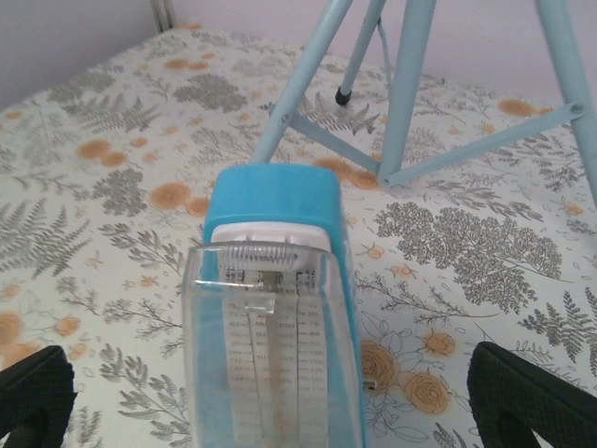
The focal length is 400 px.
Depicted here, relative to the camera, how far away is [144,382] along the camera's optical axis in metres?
0.274

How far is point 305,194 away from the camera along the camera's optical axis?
11.4cm

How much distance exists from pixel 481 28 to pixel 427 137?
166mm

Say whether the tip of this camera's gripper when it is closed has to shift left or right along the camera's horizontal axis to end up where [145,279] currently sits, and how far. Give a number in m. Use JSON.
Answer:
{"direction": "left", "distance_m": 0.126}

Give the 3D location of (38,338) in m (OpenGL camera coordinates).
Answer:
(-0.204, -0.090, -0.297)

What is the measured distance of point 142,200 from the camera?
1.339 feet

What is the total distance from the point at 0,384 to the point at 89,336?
10.24 inches

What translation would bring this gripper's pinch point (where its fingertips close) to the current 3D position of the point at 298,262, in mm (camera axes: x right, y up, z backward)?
(6, 25, -8)

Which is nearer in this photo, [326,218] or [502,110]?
[326,218]

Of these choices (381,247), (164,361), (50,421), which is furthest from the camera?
(381,247)

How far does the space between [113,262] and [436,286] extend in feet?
0.916

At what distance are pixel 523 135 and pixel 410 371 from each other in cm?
18.0

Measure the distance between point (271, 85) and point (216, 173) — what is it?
207 mm

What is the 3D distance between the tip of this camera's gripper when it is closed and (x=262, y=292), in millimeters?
20

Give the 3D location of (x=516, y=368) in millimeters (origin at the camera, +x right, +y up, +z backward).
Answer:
(42, -28, -81)

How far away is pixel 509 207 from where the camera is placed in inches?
15.59

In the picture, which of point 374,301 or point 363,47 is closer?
point 374,301

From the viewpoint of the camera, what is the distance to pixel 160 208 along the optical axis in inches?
15.70

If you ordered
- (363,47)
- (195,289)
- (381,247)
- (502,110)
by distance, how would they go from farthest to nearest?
(502,110) > (363,47) > (381,247) > (195,289)

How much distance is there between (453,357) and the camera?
29.0cm

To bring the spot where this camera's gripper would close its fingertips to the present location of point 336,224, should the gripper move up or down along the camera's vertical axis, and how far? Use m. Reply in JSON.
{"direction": "up", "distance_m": 0.035}

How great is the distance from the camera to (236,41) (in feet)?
2.275

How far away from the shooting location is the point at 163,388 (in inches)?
10.68

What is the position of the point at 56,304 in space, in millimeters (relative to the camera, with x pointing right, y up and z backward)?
(-203, -68, -318)

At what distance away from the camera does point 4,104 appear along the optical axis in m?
0.583

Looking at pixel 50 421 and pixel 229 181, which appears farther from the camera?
pixel 229 181

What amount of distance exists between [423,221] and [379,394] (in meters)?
0.173
